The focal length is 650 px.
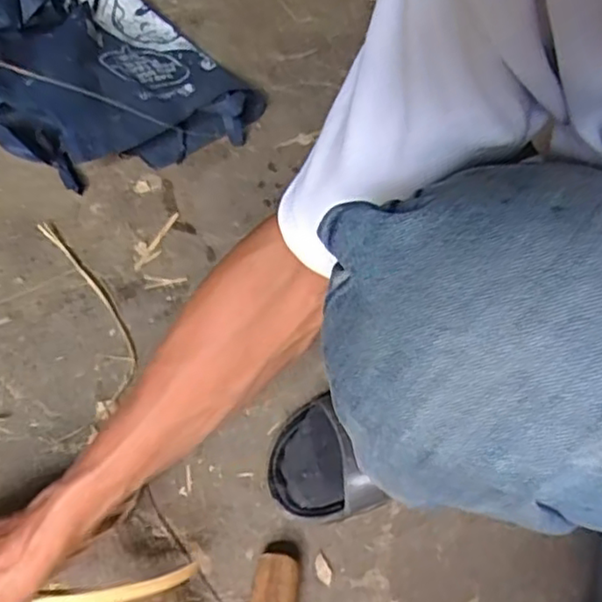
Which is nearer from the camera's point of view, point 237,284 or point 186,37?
point 237,284

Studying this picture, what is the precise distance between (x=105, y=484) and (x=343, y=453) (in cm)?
23.2

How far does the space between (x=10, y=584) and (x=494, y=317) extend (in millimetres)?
360

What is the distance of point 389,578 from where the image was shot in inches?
21.80

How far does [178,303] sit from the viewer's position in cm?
69.1

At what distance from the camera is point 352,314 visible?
0.727 ft

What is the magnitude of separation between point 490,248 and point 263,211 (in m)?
0.609

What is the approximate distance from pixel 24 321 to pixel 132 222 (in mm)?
169

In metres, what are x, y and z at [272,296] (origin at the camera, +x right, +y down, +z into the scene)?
(-0.018, -0.003, 0.388)

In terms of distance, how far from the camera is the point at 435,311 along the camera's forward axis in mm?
190

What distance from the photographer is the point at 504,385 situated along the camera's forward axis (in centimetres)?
18.3

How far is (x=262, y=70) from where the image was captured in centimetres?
93.0

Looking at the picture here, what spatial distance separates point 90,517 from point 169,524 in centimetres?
16.6

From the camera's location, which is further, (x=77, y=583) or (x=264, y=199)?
(x=264, y=199)

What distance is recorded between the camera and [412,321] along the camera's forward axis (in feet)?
0.632

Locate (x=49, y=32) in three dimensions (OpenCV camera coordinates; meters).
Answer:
(-0.363, -0.388, 0.897)

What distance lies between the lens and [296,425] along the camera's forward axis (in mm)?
601

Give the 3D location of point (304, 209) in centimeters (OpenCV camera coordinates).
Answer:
(0.2, -4.9, 35.0)

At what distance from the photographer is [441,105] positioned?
0.926 ft

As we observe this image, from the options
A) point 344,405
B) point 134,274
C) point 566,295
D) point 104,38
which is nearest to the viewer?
point 566,295

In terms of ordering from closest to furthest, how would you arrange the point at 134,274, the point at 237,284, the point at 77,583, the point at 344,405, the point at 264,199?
the point at 344,405, the point at 237,284, the point at 77,583, the point at 134,274, the point at 264,199

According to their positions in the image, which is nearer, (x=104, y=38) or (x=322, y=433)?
(x=322, y=433)
